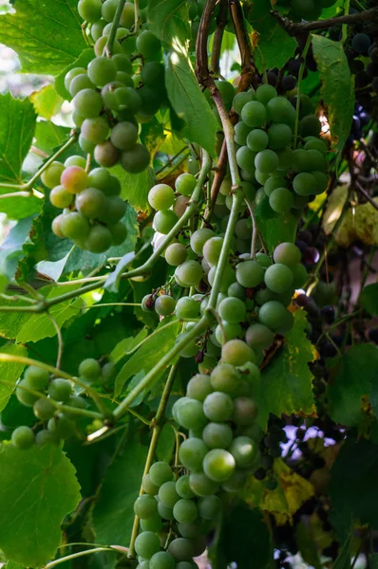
Please work out how wide the grape stem at 153,446 is. Measure in metres.
~0.003 meters
Okay, and how long is the grape stem at 153,446 in metres?
~0.119 meters
Before I pick it up, is the bunch of green grapes at 277,150 wider than 0.05 meters? Write 1 for yes and 0 for no.
1
Depth of the bunch of green grapes at 277,150 from the viewer in metres?
~0.548 meters
